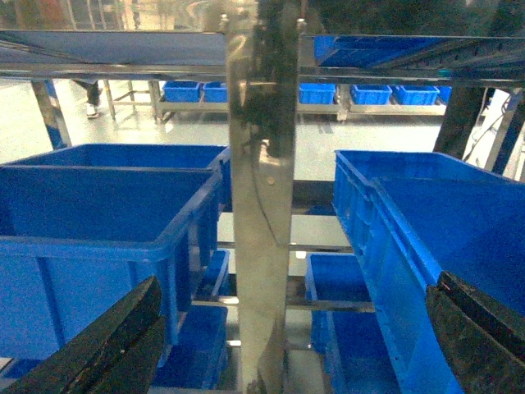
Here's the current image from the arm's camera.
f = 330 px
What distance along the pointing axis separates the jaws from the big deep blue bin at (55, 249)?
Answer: Projected onto the approach axis, the distance from the fingertips to the big deep blue bin at (55, 249) comes to 192 mm.
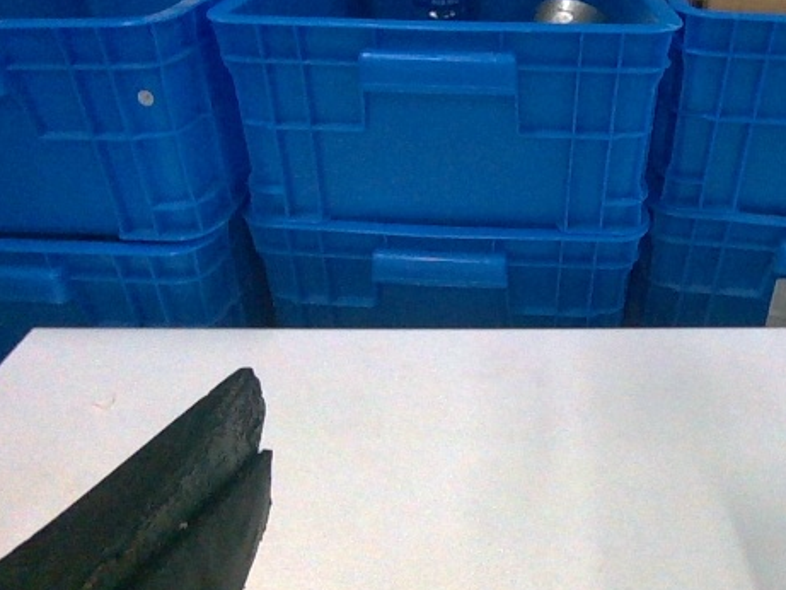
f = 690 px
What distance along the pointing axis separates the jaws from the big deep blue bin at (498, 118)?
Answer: Projected onto the approach axis, the distance from the fingertips to the big deep blue bin at (498, 118) comes to 370 mm.
